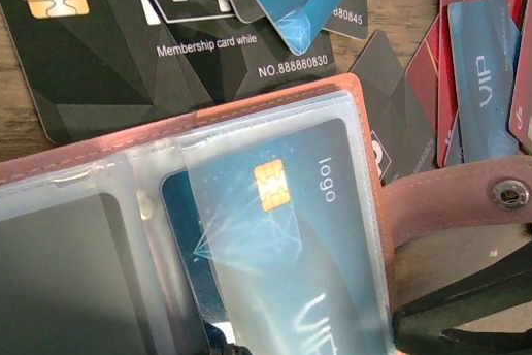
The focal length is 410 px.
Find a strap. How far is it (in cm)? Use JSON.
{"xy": [498, 190], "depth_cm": 11.0}
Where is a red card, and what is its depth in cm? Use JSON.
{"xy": [528, 106], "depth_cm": 19.8}
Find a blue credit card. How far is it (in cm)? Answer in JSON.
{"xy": [299, 1], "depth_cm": 10.5}
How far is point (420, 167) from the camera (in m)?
0.15
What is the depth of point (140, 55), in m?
0.09
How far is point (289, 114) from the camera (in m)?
0.10
